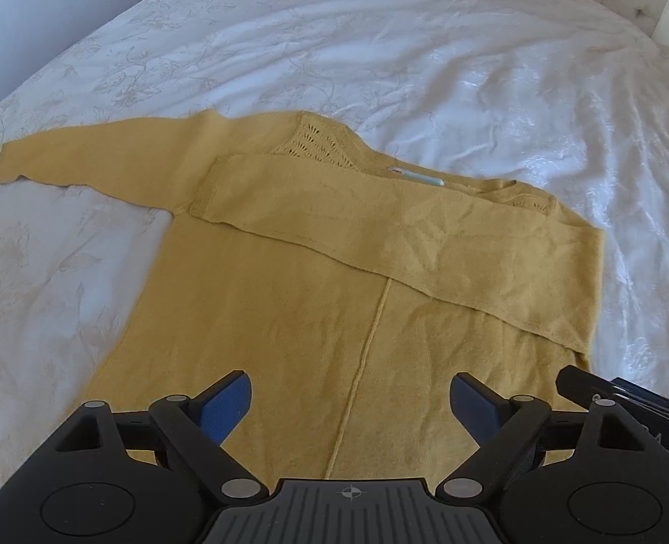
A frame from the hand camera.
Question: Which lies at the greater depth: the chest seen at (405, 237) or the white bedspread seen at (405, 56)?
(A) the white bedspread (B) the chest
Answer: A

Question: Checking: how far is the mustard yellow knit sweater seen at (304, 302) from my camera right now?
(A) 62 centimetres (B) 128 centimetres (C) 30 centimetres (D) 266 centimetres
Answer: C

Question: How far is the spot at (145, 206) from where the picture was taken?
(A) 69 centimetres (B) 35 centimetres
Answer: B

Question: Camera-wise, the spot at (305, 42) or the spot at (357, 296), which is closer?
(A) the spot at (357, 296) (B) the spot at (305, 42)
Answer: A

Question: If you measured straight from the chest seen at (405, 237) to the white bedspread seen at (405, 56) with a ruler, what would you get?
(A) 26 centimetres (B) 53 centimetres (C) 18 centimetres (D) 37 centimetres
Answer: D

